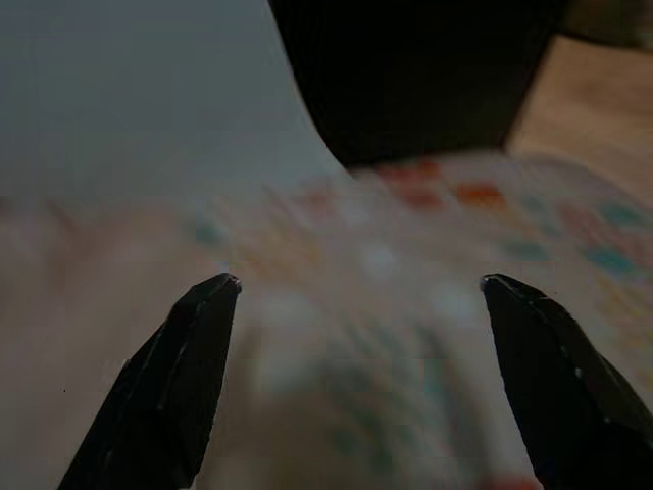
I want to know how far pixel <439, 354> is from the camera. It's roughly 16.3 centimetres from the lens.
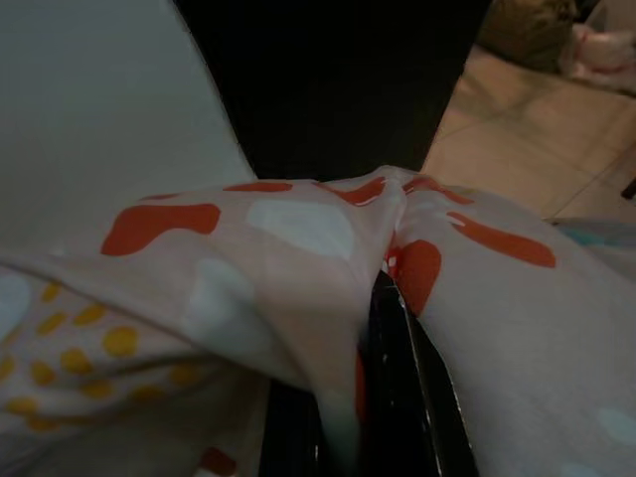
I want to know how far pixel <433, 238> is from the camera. It's roughly 10.3 centimetres from the lens.
